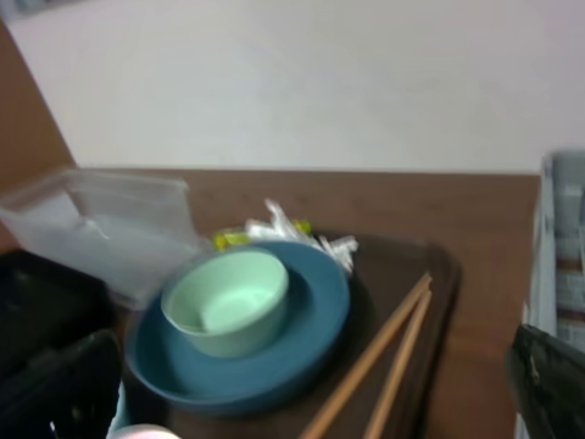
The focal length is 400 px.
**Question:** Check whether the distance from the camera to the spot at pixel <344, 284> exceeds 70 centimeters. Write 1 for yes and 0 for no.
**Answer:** 0

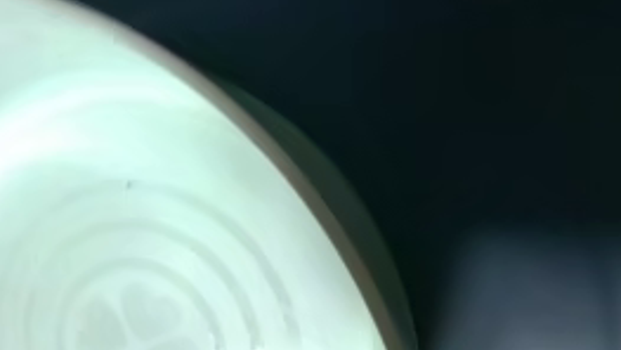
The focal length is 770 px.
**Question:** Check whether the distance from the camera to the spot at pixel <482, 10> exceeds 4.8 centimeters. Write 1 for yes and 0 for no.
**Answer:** 1

